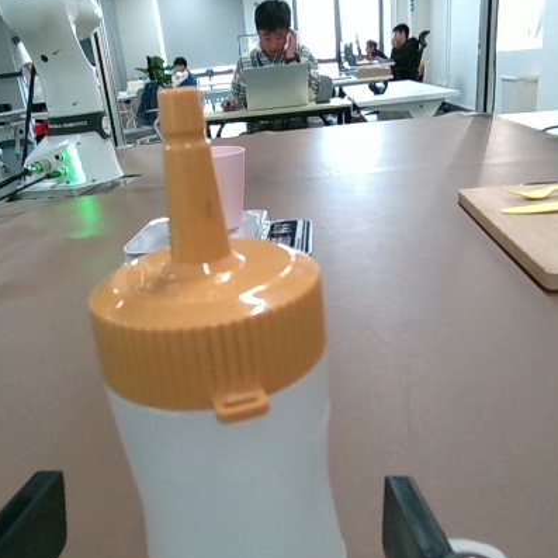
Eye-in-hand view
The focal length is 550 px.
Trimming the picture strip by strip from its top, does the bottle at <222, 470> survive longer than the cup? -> yes
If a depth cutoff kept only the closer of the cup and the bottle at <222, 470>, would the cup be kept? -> no
